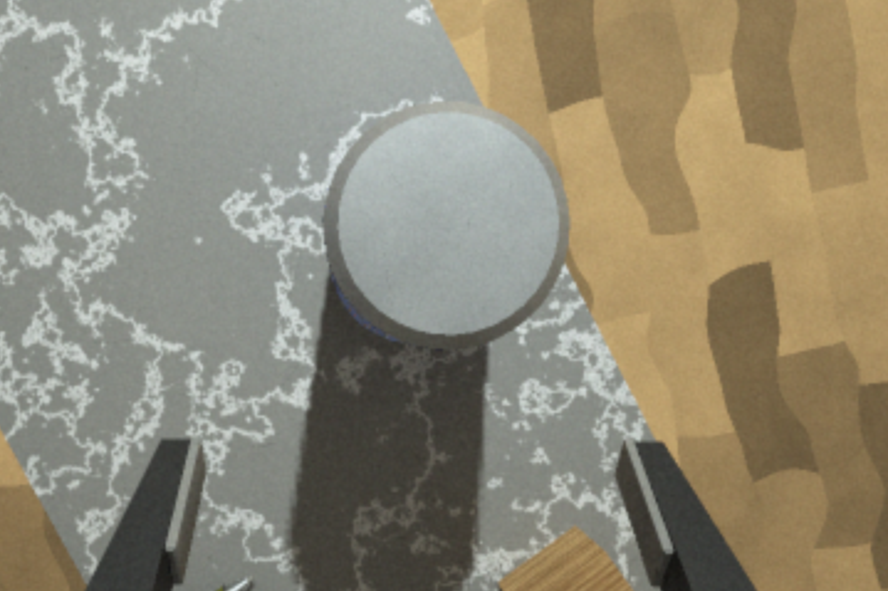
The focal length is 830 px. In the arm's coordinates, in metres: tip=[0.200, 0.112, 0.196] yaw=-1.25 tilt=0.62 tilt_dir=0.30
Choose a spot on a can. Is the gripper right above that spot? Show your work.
Can: pixel (446, 226)
Going straight down, the gripper lands at: (378, 389)
Error right in the picture ≈ 0.013 m
Error up in the picture ≈ 0.053 m
Picture right, in the arm's axes = (cos(yaw), sin(yaw)) = (cos(-1.25), sin(-1.25)) = (0.315, -0.949)
Picture up, in the arm's axes = (-sin(yaw), cos(yaw)) = (0.949, 0.315)
Move = error right × picture right + error up × picture up = 0.013 × (0.315, -0.949) + 0.053 × (0.949, 0.315) = (0.054, 0.004) m
New position = tip + move = (0.200, 0.112) + (0.054, 0.004) = (0.254, 0.116) m
Distance to move = √(0.054² + 0.004²) = 0.054 m
Lined up (within 0.02 m)? 0.054 ≥ 0.02, so no
